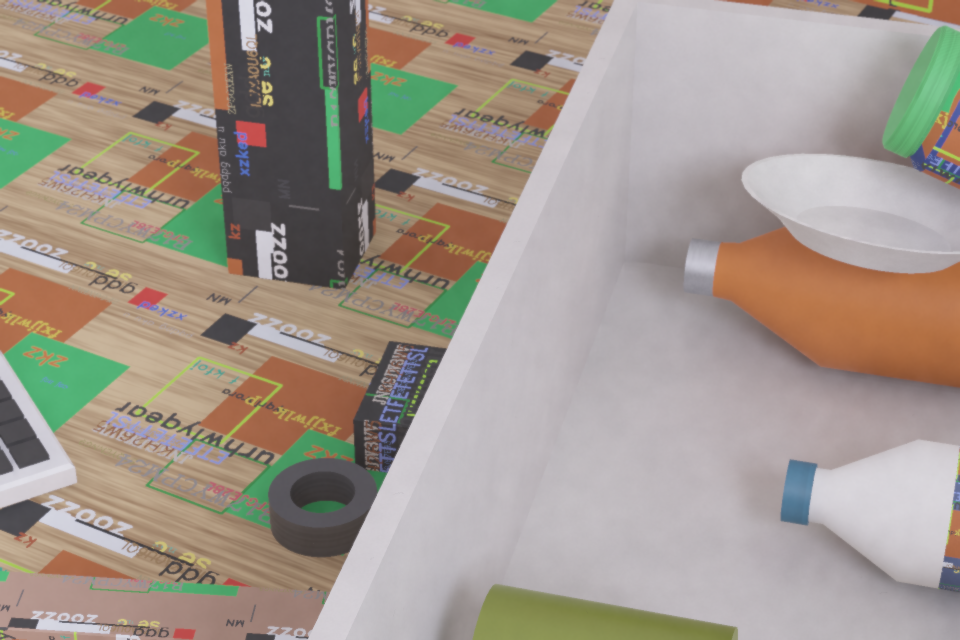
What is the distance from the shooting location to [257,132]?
113.8cm

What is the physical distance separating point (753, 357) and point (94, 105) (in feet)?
1.64

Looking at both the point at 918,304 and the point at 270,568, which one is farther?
the point at 918,304

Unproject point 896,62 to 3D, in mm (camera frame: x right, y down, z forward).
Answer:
(222, -137, 1091)

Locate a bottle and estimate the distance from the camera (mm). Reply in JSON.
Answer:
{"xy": [888, 509], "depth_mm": 940}

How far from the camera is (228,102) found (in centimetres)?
113.1

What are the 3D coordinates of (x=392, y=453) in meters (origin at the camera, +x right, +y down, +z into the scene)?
(-0.044, 0.068, 1.039)

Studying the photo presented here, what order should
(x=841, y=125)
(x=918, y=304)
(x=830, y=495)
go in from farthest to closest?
(x=841, y=125) → (x=918, y=304) → (x=830, y=495)

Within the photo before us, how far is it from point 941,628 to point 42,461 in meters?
0.45

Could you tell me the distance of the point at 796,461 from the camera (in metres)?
0.97

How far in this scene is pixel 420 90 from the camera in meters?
1.38

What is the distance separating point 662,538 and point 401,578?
0.848ft

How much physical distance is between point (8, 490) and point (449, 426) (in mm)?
306

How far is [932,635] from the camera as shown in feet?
3.10

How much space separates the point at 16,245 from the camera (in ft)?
4.02

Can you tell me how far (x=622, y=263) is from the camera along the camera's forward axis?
3.931 feet

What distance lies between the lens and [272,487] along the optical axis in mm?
1009

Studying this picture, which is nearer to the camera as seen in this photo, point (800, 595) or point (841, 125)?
point (800, 595)
